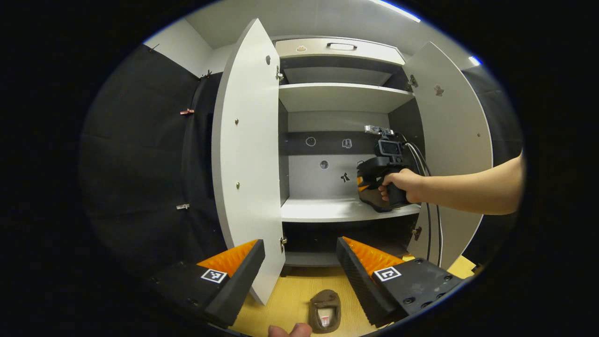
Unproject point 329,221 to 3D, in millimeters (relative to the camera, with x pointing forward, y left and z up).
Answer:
(408, -89, -169)

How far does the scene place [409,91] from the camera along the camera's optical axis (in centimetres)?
36.6

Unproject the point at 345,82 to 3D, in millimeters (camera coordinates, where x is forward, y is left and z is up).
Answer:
(607, -237, 503)

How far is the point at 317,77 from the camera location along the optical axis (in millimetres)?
582

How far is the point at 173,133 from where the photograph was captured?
27.00 inches

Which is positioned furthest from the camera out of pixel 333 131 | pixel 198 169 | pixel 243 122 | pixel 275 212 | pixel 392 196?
pixel 198 169

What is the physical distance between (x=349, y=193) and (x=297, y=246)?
14.52 inches

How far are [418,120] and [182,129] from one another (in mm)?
1282

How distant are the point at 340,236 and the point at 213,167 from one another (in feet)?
2.011

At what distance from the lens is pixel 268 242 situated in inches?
11.99

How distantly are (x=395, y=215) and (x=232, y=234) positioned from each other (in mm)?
445

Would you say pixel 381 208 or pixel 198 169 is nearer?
pixel 381 208

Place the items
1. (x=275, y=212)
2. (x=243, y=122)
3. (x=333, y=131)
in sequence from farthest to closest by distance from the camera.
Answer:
(x=333, y=131), (x=275, y=212), (x=243, y=122)

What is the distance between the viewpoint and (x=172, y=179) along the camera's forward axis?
68.8 cm

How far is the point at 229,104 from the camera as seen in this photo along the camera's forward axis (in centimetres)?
16.9

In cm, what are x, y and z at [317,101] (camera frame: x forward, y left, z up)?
(54.0, -7.8, 31.3)

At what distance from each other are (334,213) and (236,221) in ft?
1.093

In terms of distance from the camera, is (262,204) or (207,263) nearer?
(207,263)

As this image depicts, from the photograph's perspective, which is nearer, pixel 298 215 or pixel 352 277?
pixel 352 277

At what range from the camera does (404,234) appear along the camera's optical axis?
0.430 meters

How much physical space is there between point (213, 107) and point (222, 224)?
1.087 metres

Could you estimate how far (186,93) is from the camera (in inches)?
28.74

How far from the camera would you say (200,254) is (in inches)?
30.20
